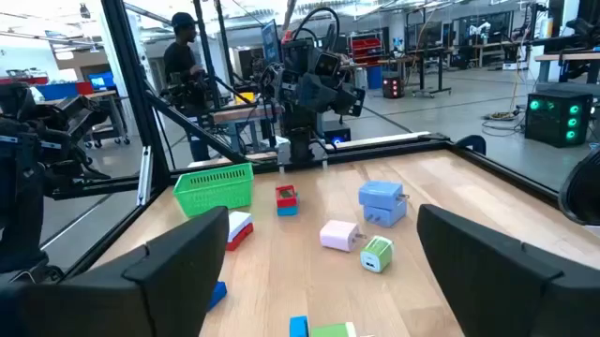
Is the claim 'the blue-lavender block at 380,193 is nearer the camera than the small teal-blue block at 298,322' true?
No
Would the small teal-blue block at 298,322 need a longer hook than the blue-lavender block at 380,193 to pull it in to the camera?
No
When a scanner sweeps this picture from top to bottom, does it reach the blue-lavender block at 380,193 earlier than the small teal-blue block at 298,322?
Yes
